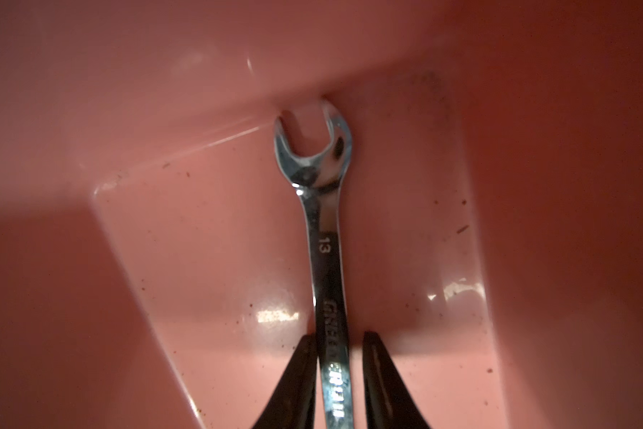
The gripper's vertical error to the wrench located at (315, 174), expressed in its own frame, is 6.1 cm up.
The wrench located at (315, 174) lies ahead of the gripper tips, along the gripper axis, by 1.7 cm.
